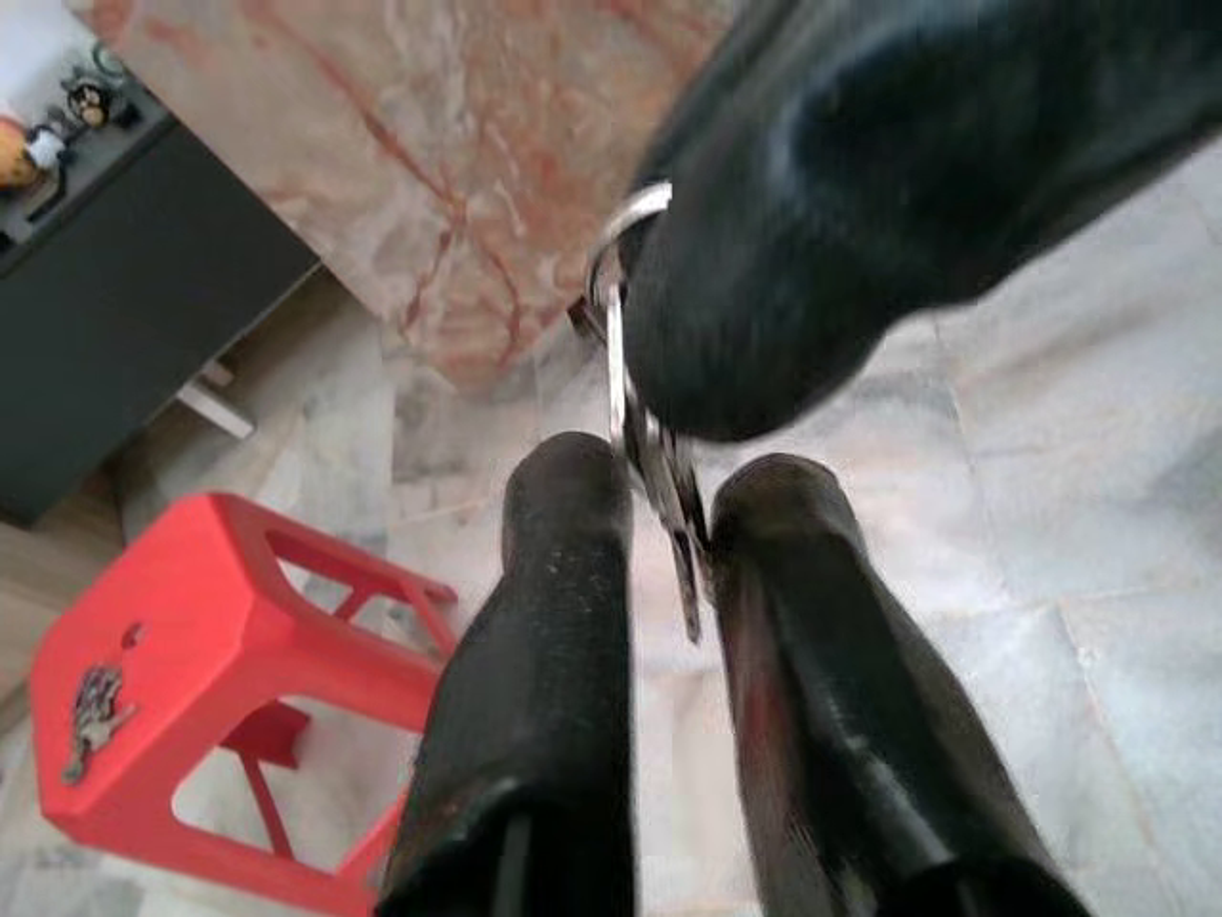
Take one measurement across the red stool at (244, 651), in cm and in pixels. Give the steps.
True span ≈ 36.1 cm
Opposite edges: (175, 870), (286, 521)
Span in pixels = √((286 - 175)² + (870 - 521)²) = 366 px
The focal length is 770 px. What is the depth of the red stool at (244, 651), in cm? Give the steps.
Distance from the camera = focal length × true span / span in pixels = 770 × 36.1 / 366 = 75.9 cm
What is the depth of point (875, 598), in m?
0.070
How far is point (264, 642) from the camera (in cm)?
67.4
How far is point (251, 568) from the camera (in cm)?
72.9
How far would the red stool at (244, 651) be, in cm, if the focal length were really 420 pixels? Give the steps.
Distance from the camera = focal length × true span / span in pixels = 420 × 36.1 / 366 = 41.4 cm
